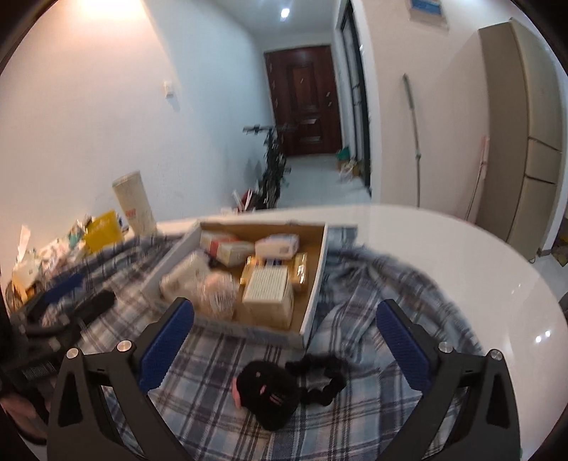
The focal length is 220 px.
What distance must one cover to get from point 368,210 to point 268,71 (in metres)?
4.033

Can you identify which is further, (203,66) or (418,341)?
(203,66)

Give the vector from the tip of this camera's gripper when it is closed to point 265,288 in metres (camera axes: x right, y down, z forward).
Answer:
(-0.019, 0.018, 0.098)

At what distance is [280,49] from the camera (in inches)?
112.94

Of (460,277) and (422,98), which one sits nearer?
(460,277)

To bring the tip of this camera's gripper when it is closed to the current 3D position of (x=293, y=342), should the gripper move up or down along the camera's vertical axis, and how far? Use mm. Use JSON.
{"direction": "down", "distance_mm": 69}

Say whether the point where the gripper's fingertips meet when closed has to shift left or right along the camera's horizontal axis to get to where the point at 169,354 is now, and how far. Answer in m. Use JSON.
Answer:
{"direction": "left", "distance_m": 0.049}

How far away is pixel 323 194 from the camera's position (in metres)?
2.435

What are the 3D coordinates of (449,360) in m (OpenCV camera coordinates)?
(0.058, 0.043, 0.050)

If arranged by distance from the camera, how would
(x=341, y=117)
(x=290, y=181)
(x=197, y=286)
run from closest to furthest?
1. (x=197, y=286)
2. (x=290, y=181)
3. (x=341, y=117)

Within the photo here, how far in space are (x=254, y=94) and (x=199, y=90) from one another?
1551 millimetres

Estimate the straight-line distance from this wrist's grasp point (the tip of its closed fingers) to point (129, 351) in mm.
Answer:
93

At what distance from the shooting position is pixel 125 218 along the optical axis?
0.807m

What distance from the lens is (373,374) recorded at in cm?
16.2

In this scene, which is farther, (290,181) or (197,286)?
(290,181)

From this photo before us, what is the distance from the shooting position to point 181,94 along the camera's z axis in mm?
1140

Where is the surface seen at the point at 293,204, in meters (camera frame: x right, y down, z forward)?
(0.115, -0.349, 2.338)

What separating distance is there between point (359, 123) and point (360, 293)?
2665 millimetres

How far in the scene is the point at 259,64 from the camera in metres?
2.796

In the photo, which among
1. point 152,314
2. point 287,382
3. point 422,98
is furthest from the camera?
point 422,98

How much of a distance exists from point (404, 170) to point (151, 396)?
1613mm

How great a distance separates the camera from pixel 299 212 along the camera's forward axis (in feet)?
1.610

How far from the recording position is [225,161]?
187.4cm

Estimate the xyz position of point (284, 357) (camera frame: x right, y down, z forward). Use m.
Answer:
(0.002, 0.129, 0.206)

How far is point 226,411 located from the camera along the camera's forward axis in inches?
6.16

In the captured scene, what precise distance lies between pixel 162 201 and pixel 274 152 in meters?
1.601

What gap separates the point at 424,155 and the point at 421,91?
0.452 metres
